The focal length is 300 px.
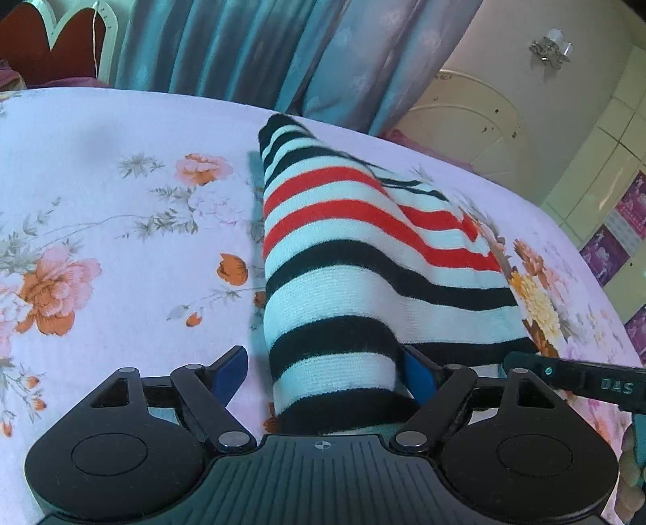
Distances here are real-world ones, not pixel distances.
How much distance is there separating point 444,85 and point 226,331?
166.6cm

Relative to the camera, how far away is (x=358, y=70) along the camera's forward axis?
1.068m

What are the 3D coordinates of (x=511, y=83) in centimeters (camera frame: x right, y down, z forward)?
(110.3, -112.7, 122.6)

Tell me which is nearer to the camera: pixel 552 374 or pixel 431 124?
pixel 552 374

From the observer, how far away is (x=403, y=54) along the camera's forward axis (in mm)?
1038

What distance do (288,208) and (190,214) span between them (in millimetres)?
79

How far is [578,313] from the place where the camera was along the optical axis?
38.2cm

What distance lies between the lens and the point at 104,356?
0.370ft

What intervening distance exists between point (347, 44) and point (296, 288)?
1.294m

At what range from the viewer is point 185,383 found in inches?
3.28

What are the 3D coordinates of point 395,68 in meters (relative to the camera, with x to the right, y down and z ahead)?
(0.325, -0.935, 1.092)

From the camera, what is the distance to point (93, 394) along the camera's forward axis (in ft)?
0.221

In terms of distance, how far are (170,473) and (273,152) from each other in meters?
0.244

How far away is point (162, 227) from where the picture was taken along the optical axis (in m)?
0.183

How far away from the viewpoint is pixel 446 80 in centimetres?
124.4

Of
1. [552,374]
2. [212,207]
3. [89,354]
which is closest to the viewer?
[89,354]

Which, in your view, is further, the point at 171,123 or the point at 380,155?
the point at 380,155

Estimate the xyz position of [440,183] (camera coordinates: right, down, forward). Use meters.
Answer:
(0.207, -0.163, 0.486)

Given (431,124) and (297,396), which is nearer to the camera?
(297,396)

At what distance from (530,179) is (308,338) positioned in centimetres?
229.2

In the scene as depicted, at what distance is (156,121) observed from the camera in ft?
0.949

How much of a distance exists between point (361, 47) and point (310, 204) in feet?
4.064

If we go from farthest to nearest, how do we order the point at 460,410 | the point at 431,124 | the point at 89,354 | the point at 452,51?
the point at 431,124
the point at 452,51
the point at 89,354
the point at 460,410
